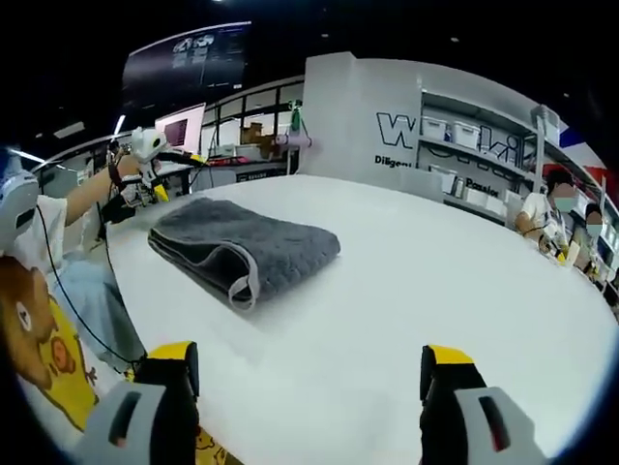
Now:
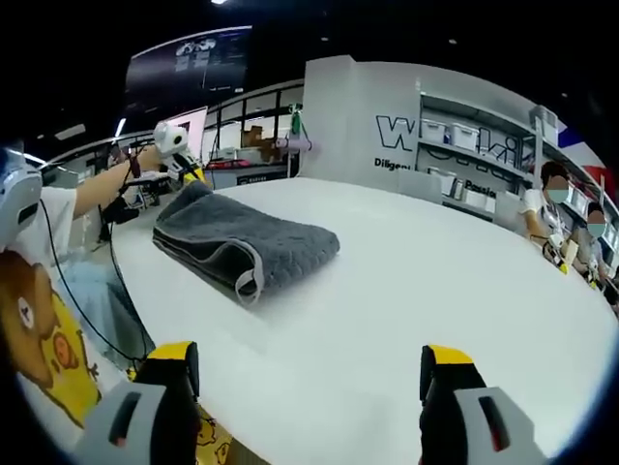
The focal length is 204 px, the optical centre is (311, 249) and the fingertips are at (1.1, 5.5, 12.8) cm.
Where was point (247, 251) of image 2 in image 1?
[241, 255]
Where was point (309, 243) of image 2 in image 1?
[308, 244]
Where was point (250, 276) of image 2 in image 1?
[244, 283]
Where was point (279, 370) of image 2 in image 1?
[276, 380]
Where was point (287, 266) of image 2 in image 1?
[284, 272]
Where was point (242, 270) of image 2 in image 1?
[236, 276]
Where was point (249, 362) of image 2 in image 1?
[245, 371]
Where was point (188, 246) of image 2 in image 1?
[182, 248]
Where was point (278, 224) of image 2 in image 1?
[275, 225]
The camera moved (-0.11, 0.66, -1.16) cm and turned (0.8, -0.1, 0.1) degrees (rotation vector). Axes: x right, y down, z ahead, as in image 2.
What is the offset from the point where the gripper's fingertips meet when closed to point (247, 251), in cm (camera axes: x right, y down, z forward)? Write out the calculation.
Match in image 1: (241, 255)
Lens distortion: small
Without the rotation = (241, 255) rotated by (-0.8, 0.1, -0.1) degrees = (241, 258)
Parallax in y = 258 - 251 = 7 px, too small to triangulate
Depth ≈ 19.8 cm
Right of the camera ≈ -6.4 cm
Down from the camera ≈ 0.2 cm
Offset = (right, down, depth) - fingertips = (-6.4, 0.2, 19.8) - (1.1, 5.5, 12.8) = (-7.5, -5.3, 7.0) cm
Would closing now pinch that exact spot? no
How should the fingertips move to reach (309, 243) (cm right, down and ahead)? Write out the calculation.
Match in image 1: (308, 244)
Lens distortion: small
Without the rotation = (308, 244) rotated by (-0.8, 0.1, -0.1) degrees = (308, 247)
Parallax in y = 247 - 243 = 4 px, too small to triangulate
Depth ≈ 27.5 cm
Right of the camera = (x - centre x) · depth / focal length = (309 - 311) · 27.5 / 204 = -0.3 cm
Down from the camera = (y - centre y) · depth / focal length = (243 - 249) · 27.5 / 204 = -0.8 cm
Offset = (right, down, depth) - fingertips = (-0.3, -0.8, 27.5) - (1.1, 5.5, 12.8) = (-1.4, -6.3, 14.7) cm
Would closing now pinch that exact spot? no
